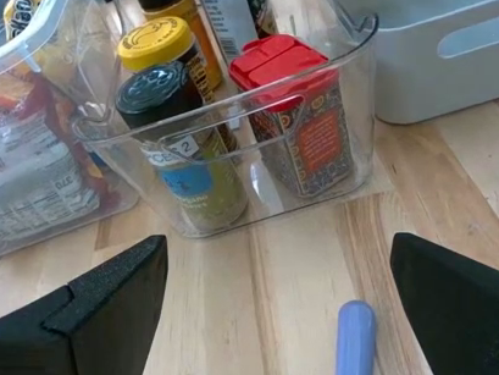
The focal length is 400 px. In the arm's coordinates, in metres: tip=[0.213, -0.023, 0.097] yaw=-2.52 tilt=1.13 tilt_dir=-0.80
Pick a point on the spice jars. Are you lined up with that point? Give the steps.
Spice jars: at (173, 122)
Spot straight below the gripper: (335, 373)
Offset right in the image ≈ -0.049 m
Offset up in the image ≈ 0.088 m
Image right, in the arm's axes = (cos(yaw), sin(yaw)) = (cos(-2.52), sin(-2.52)) = (-0.813, -0.582)
Image up, in the arm's axes = (-sin(yaw), cos(yaw)) = (0.582, -0.813)
Move = offset right * image right + offset up * image up = -0.049 * (-0.813, -0.582) + 0.088 * (0.582, -0.813) = (0.091, -0.043) m
New position = tip + move = (0.213, -0.023) + (0.091, -0.043) = (0.304, -0.066) m
Length of the move = sqrt(0.091^2 + (-0.043)^2) = 0.101 m
Lined up (within 0.02 m)? 0.101 >= 0.02, so no
